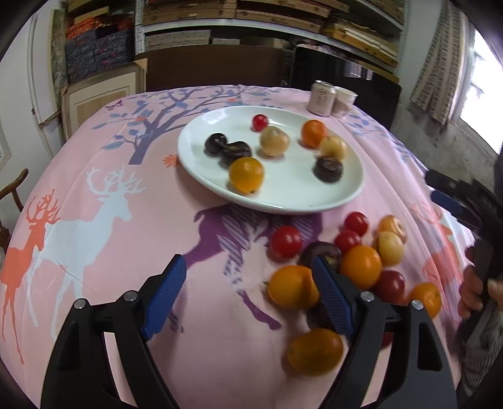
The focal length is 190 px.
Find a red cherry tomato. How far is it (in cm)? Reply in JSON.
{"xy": [287, 239], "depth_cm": 15.9}
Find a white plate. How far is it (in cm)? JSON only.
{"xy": [290, 189], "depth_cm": 22.4}
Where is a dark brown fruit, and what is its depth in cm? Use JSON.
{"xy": [327, 169], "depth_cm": 23.1}
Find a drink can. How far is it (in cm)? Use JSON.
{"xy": [322, 100], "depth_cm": 41.1}
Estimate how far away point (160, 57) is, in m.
0.771
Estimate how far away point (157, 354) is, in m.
0.101
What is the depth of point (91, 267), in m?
0.132
